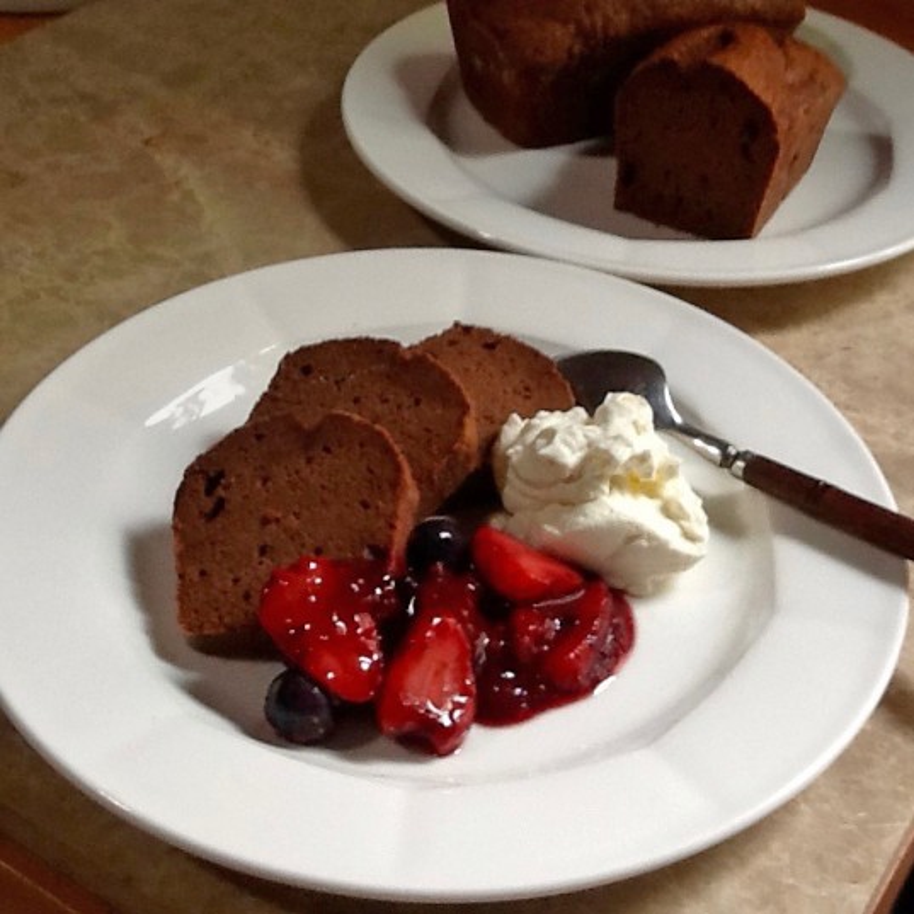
If I'm looking through this camera, how far away is the blueberry at (298, 708)? Report lengths in mm. 525
depth of the chocolate loaf cake at (281, 513)
Report lengths in mm. 582
Say the depth of the strawberry slice at (429, 686). Report lengths in mm. 528
Please tell me the depth of the whipped cream dollop at (601, 492) as seen from the camera. Report lengths in mm. 576
please estimate depth for the glossy fruit syrup at (438, 637)
Report lengths in mm. 538
Compute the norm of the vector from the glossy fruit syrup at (438, 637) to the whipped cream dollop at (601, 492). Report lengths in mm. 70
What is the distance between the camera and the spot at (16, 748)? Report lengths in mm. 540
I need the actual distance from the spot at (14, 782) to the chocolate loaf cake at (281, 513), not the on-screen one. Report lengths in mm. 107
